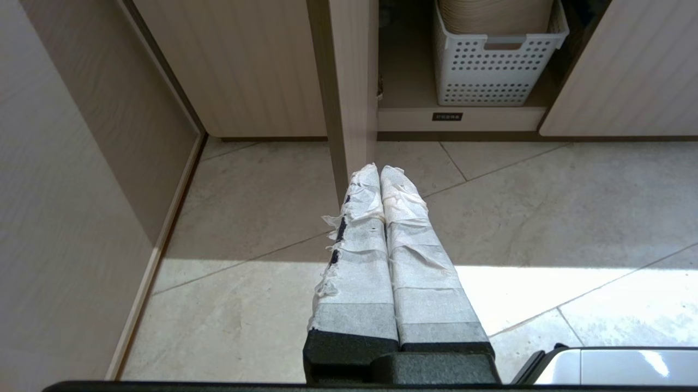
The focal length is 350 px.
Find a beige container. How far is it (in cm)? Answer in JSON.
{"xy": [473, 17], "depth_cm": 71.4}
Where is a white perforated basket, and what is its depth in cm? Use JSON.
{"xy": [486, 77], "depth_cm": 81.4}
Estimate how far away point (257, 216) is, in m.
0.835
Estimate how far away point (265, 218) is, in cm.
83.2
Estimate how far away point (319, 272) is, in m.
0.752
